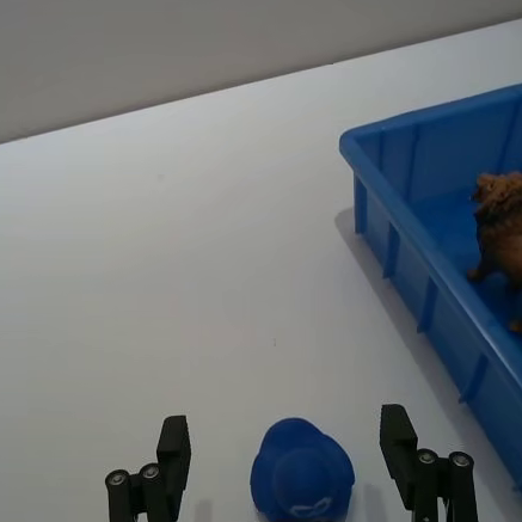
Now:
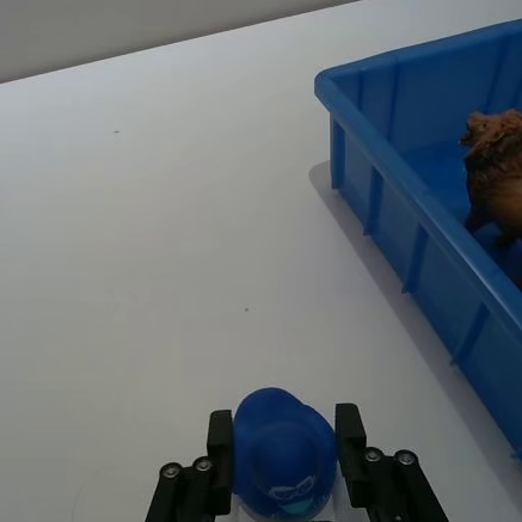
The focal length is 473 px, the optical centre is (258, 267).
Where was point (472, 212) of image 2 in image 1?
[482, 261]
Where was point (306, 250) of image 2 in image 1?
[329, 290]
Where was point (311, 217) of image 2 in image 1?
[334, 260]
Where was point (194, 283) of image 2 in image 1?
[227, 318]
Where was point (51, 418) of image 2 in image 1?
[101, 436]
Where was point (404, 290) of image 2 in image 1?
[419, 331]
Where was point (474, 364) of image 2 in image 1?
[480, 403]
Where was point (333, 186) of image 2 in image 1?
[357, 231]
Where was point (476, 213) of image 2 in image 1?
[485, 262]
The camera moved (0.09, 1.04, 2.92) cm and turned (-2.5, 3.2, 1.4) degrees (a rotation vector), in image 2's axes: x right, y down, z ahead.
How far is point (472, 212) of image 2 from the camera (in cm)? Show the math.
In image 1: (482, 261)
Lens distortion: small
With the camera's turn undone = (482, 261) rotated by (2.5, -3.2, -1.4) degrees = (450, 236)
Disparity in y = 236 - 212 = 24 px
Pixels from centre = 236 - 267 = -31 px
Depth = (focal length * move down - pixels from centre * move ahead) / disparity = (473 * 1.04 - (-31) * 2.92) / 24 = (491.92 - (-90.52)) / 24 = 582.44 / 24 = 24.3 cm
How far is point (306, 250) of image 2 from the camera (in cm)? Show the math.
In image 1: (329, 290)
Lens distortion: small
With the camera's turn undone = (329, 290) rotated by (2.5, -3.2, -1.4) degrees = (302, 268)
Disparity in y = 268 - 250 = 18 px
Pixels from centre = 268 - 267 = 1 px
Depth = (focal length * move down - pixels from centre * move ahead) / disparity = (473 * 1.04 - 1 * 2.92) / 18 = (491.92 - 2.92) / 18 = 489 / 18 = 27.2 cm
